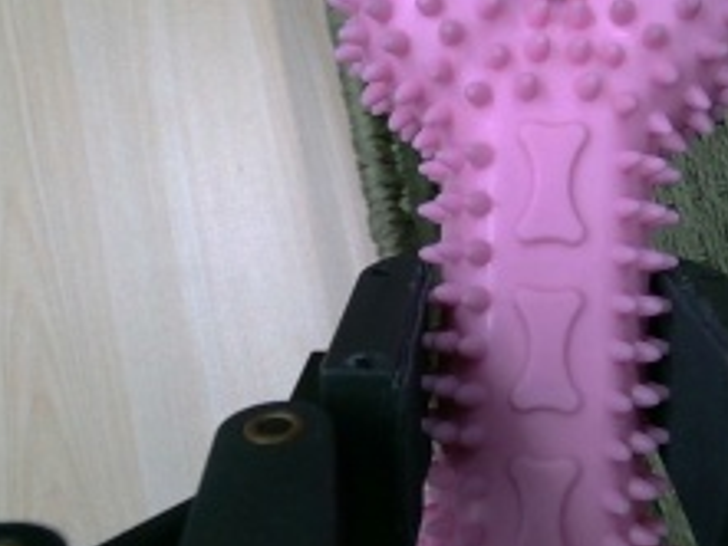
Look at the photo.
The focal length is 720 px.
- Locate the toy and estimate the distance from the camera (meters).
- column 558, row 192, 0.07 m
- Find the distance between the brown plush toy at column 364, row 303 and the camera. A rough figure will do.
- I don't see any brown plush toy in this image.
